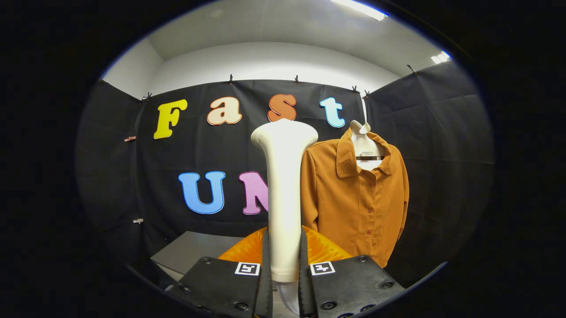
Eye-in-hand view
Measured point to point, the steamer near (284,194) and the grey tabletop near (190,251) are 535 millimeters apart.
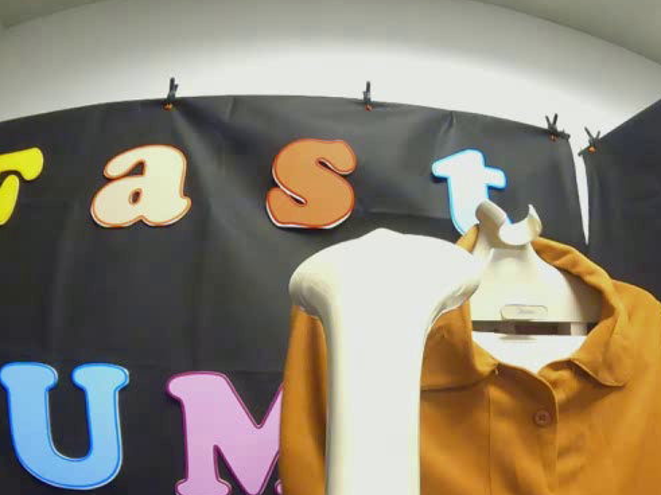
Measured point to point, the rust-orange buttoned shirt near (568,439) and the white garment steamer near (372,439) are 312 millimeters apart.
